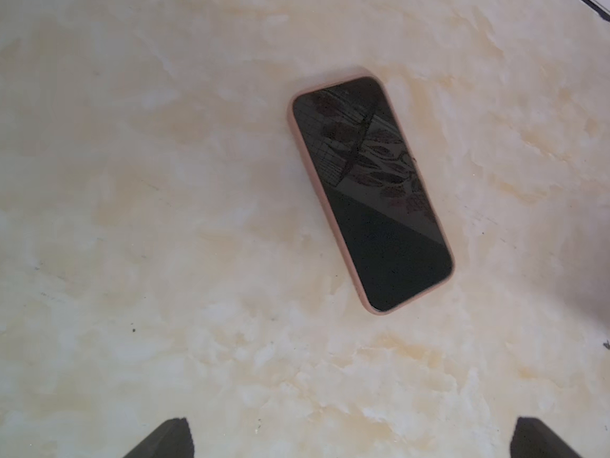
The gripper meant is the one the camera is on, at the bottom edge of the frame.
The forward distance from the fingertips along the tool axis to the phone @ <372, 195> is 16.8 cm.
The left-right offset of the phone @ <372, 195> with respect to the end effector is 1.7 cm right.
